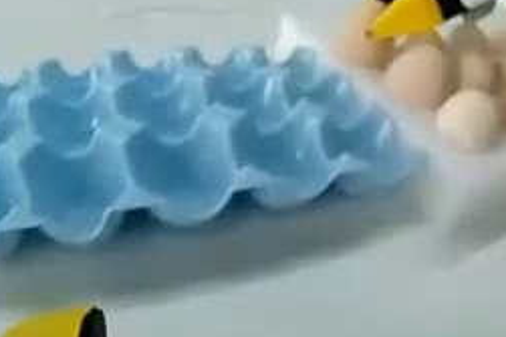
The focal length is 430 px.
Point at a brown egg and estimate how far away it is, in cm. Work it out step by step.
Location: (420, 69)
Endpoints: (386, 76), (448, 76)
Size in the image = 448 − 386 = 62 px
Physical size ≈ 3.9 cm
Distance = focal length × physical size ÷ size in the image = 430 × 3.9 ÷ 62 = 27.0 cm
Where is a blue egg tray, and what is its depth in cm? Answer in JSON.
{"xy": [61, 150], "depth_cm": 16.8}
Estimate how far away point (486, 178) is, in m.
0.204
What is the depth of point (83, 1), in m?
0.444
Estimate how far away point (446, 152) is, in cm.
21.4
